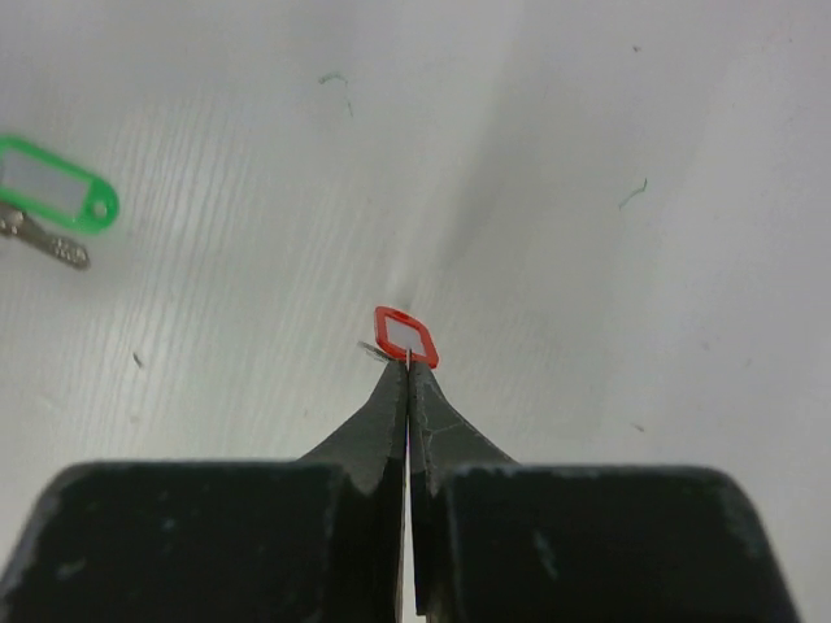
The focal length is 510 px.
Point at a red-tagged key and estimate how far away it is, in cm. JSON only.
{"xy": [399, 334], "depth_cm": 21.0}
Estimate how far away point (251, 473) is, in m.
0.034
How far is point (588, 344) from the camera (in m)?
0.233
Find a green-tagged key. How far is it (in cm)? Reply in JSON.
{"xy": [44, 184], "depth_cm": 18.5}
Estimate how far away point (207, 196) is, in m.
0.195
